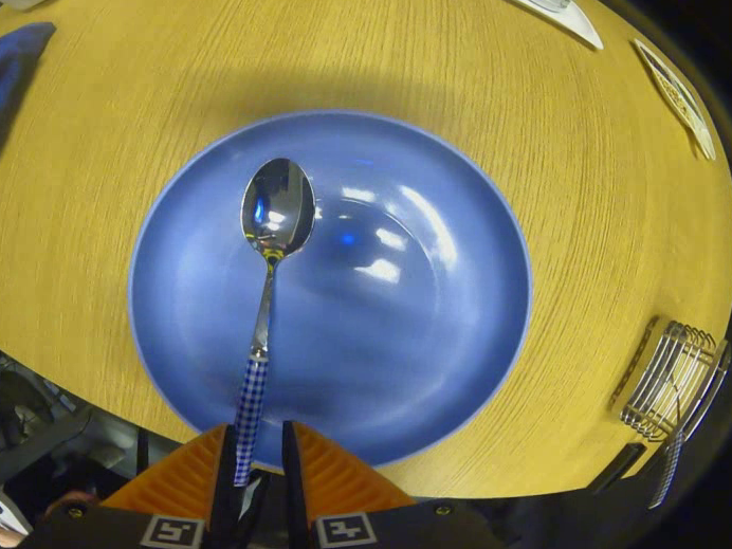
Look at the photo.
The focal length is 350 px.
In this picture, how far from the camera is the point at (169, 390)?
15.0 cm
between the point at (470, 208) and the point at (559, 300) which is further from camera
the point at (559, 300)
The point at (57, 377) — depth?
17.6 cm
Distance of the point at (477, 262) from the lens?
18.4 cm
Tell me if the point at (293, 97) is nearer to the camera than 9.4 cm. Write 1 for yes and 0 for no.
0
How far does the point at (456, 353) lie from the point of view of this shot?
18.9 cm
